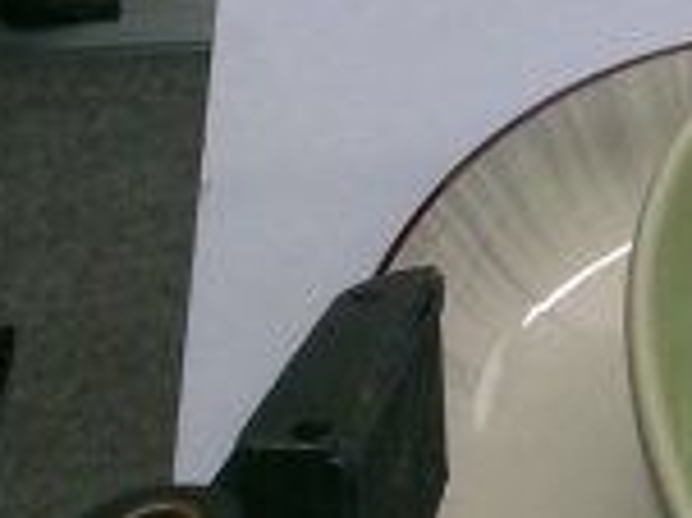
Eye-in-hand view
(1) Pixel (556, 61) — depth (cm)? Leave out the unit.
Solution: 22.3
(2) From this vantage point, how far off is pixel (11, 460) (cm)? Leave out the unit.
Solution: 90.3
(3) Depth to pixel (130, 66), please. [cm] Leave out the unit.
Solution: 119.1
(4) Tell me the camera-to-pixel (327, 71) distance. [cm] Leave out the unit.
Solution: 22.9
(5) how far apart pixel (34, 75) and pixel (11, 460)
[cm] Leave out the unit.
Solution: 47.7
